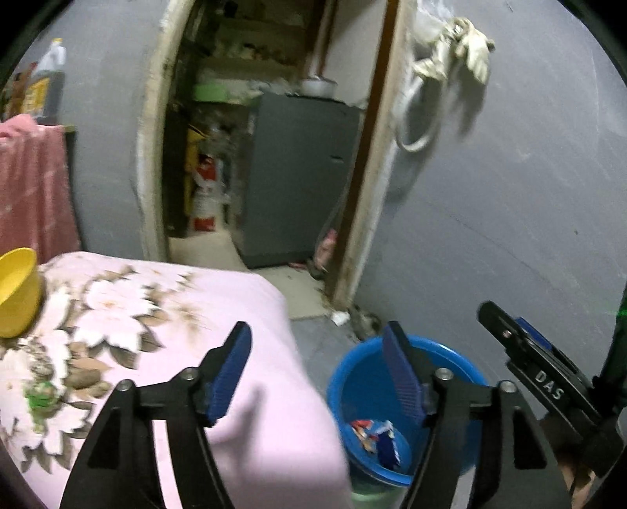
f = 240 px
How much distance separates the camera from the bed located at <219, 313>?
22.5 centimeters
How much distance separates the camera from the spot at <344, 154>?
105.3 centimeters
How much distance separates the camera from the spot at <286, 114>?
83.8 centimeters
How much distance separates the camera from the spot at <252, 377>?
17.5 centimeters
